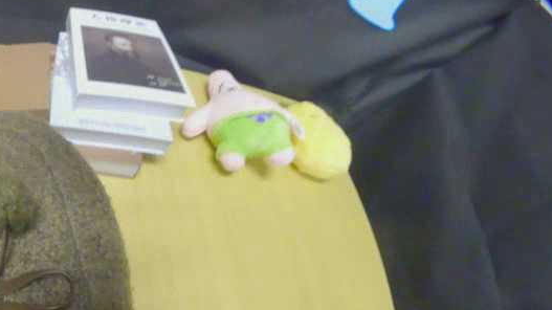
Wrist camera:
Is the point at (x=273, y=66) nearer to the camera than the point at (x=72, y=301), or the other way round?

The point at (x=72, y=301)

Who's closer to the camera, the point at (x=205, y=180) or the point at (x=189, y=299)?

The point at (x=189, y=299)

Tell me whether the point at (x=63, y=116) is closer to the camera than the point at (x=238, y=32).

Yes

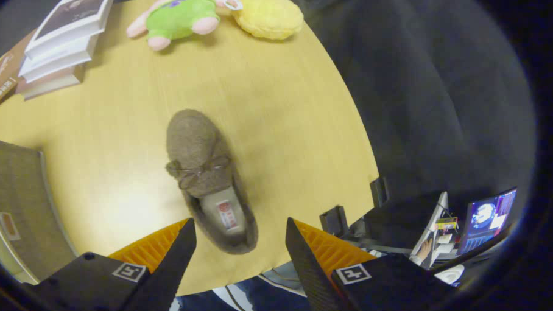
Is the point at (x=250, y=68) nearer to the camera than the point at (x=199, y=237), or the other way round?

The point at (x=199, y=237)

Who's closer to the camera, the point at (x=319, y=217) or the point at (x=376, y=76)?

The point at (x=319, y=217)

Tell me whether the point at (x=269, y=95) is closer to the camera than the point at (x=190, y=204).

No

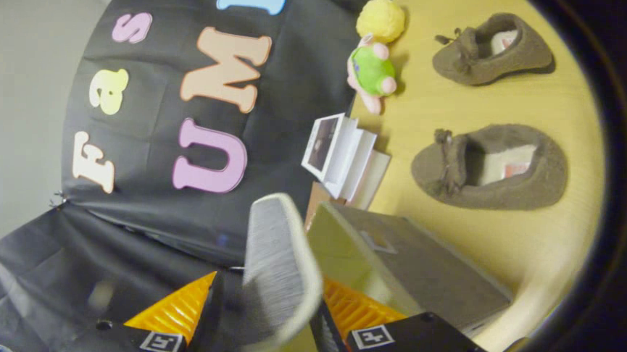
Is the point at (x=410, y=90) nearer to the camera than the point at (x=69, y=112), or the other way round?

The point at (x=410, y=90)

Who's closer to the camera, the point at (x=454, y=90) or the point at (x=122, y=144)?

The point at (x=454, y=90)

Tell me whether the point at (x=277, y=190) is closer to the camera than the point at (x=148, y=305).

No

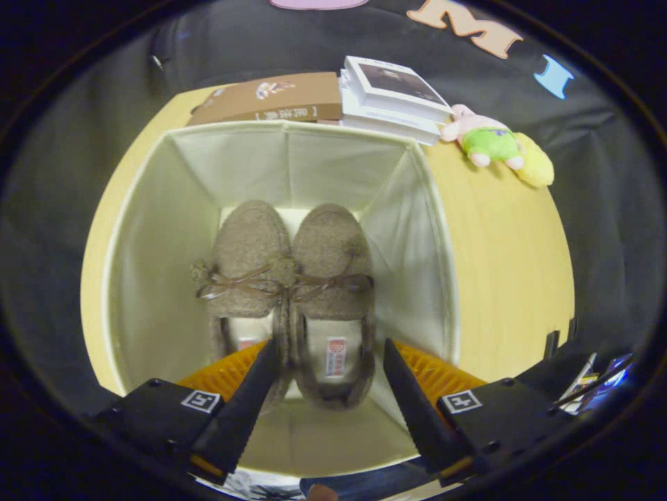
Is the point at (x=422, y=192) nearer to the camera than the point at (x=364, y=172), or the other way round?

The point at (x=422, y=192)

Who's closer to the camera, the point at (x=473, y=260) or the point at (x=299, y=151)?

The point at (x=299, y=151)

